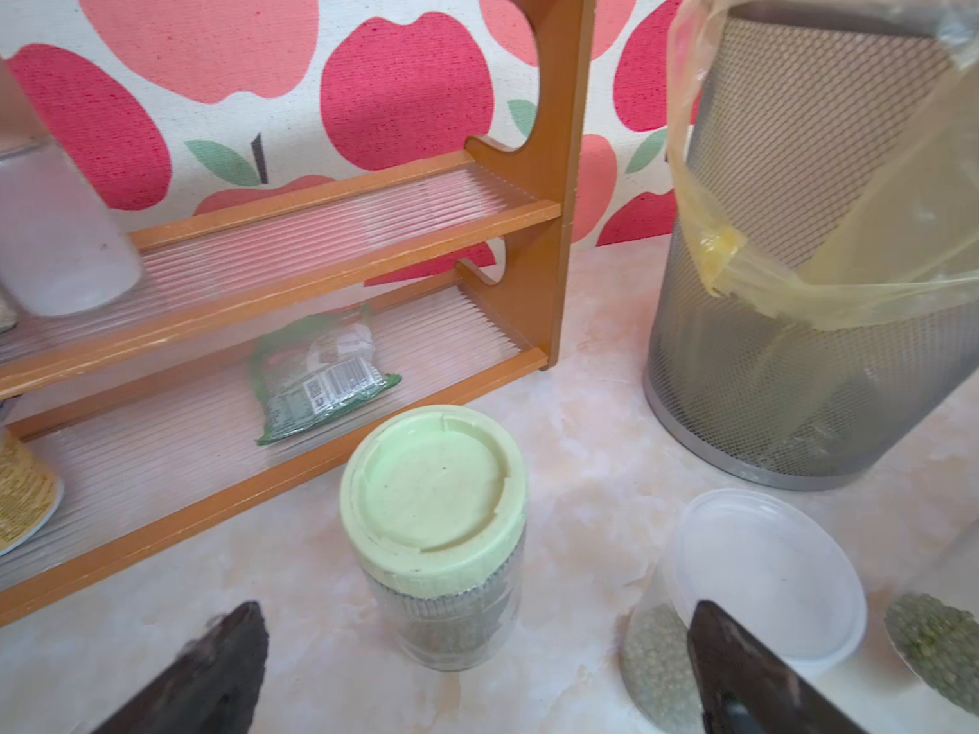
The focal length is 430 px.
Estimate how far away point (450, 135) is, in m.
0.488
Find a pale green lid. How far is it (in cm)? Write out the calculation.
Position in the image: (433, 483)
Endpoints: (412, 410), (457, 592)
Apparent span = √((457 − 412)² + (592 − 410)²) = 187 px
True span ≈ 7.9 cm
Distance = focal length × true span ÷ apparent span = 430 × 7.9 ÷ 187 = 18.2 cm
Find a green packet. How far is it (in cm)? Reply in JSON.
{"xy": [313, 370], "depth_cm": 37.0}
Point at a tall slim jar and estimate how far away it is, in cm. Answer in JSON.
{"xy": [60, 255], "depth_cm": 23.3}
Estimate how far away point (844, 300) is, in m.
0.201
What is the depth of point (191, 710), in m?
0.071
